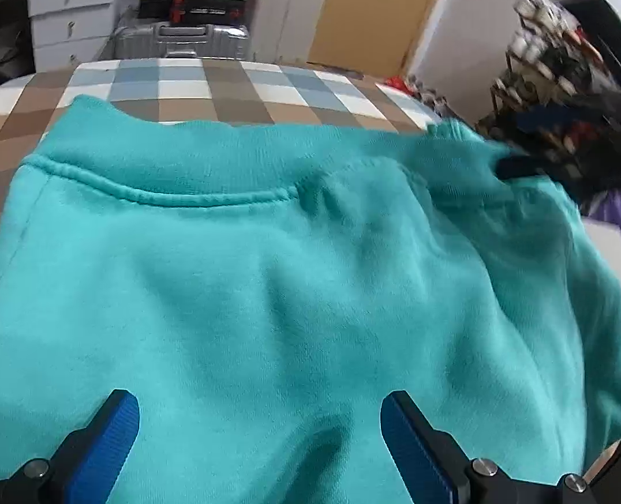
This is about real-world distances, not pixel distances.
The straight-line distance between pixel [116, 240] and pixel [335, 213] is 11 centimeters.
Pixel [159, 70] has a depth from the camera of 44 centimeters.
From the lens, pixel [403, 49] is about 207 centimeters away.
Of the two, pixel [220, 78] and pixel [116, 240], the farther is pixel [220, 78].
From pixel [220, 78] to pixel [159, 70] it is 10 centimeters.
